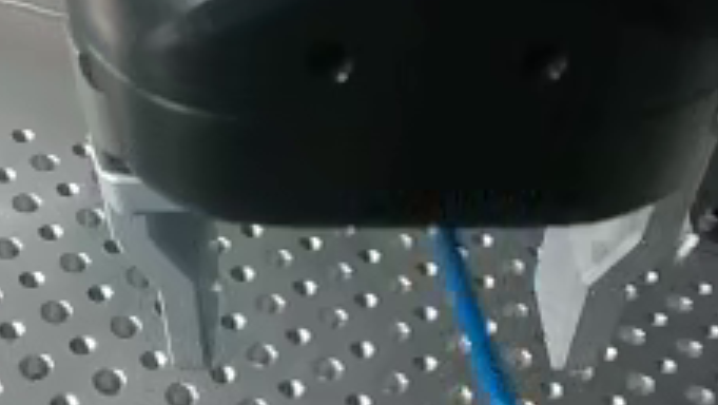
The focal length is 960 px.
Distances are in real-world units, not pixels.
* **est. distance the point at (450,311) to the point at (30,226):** 5.3 inches
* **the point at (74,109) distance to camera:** 13.1 inches
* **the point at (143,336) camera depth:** 10.7 inches
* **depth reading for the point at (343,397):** 10.8 inches
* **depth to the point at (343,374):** 11.0 inches
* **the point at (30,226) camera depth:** 11.4 inches
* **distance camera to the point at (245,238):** 12.2 inches
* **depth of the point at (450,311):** 12.1 inches
